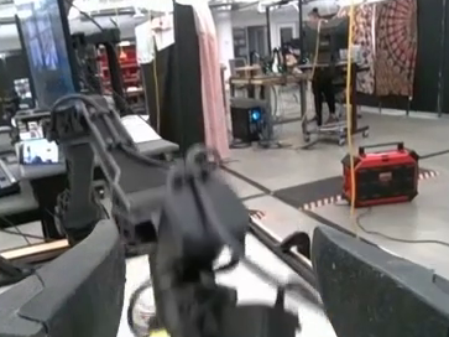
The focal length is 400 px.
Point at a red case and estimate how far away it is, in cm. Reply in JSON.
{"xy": [386, 169], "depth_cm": 288.8}
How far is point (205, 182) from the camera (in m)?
0.31
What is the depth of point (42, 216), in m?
1.09
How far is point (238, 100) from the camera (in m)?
5.30
